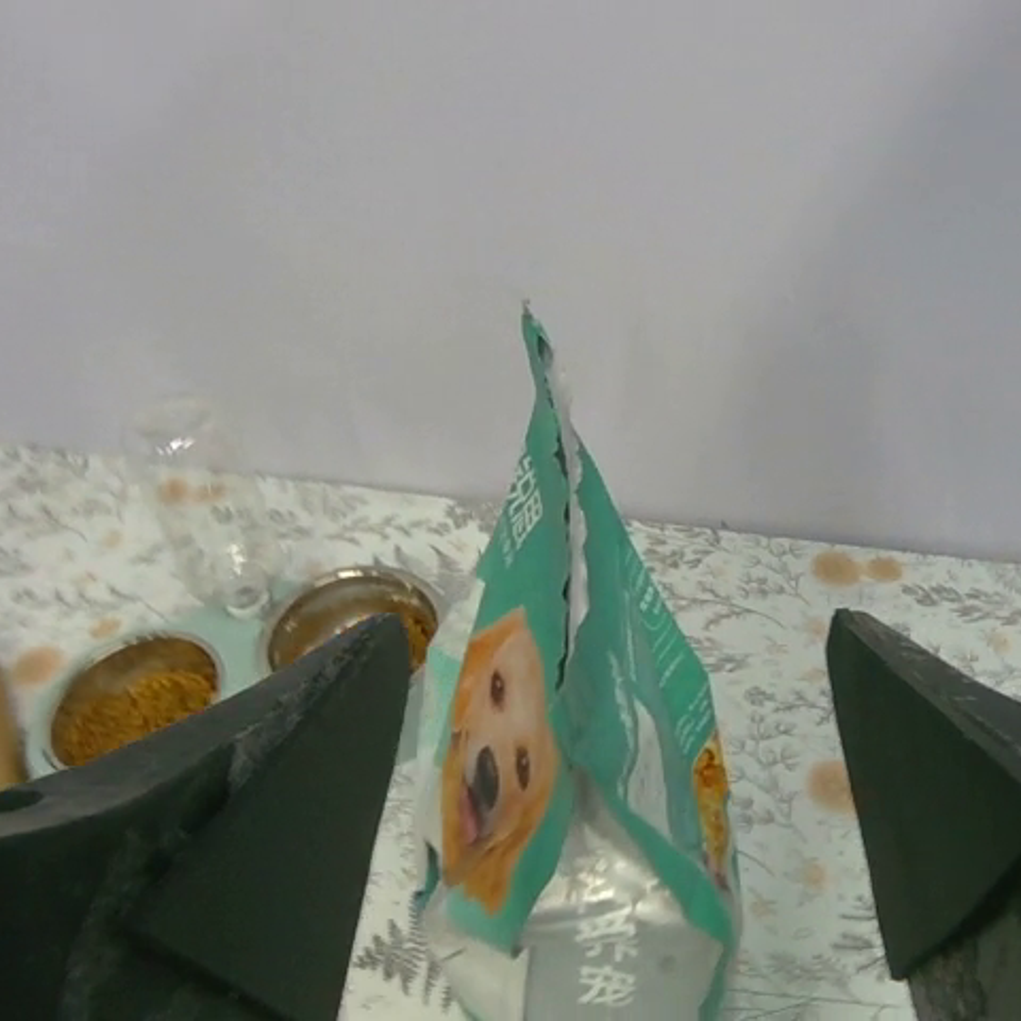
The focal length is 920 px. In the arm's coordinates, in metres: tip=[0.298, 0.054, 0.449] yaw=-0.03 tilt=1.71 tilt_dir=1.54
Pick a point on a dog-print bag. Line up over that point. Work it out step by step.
Dog-print bag: at (577, 902)
Spot straight below the gripper: below the image
Gap right in the image ≈ -0.022 m
Gap up in the image ≈ 0.046 m
Image right, in the arm's axes = (cos(yaw), sin(yaw)) = (cos(-0.03), sin(-0.03)) = (1.000, -0.030)
Image up, in the arm's axes = (-sin(yaw), cos(yaw)) = (0.030, 1.000)
Move = gap right · image right + gap up · image up = -0.022 · (1.000, -0.030) + 0.046 · (0.030, 1.000) = (-0.021, 0.047) m
New position = tip + move = (0.298, 0.054) + (-0.021, 0.047) = (0.277, 0.101) m
Length of the move = √((-0.021)² + 0.047²) = 0.051 m
Lined up already (within 0.02 m)? 0.051 ≥ 0.02, so no
